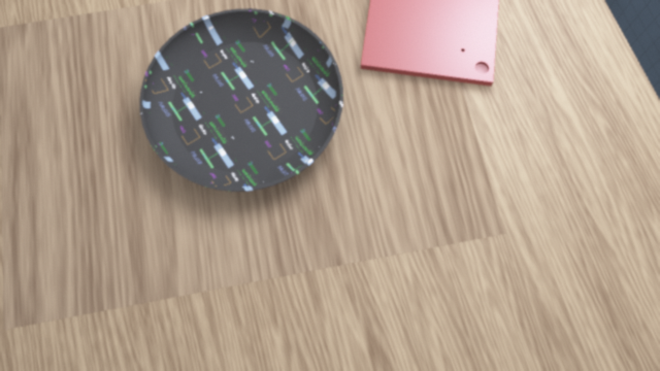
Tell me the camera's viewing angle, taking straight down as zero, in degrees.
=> 19
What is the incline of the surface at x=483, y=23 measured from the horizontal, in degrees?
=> 0
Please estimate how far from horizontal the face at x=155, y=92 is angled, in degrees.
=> 44
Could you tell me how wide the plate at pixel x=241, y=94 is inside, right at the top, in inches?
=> 7
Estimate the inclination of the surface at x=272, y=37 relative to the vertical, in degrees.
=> 59
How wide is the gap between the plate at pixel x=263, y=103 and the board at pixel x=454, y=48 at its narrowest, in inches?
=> 1
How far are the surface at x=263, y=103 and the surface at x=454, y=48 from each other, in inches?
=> 8
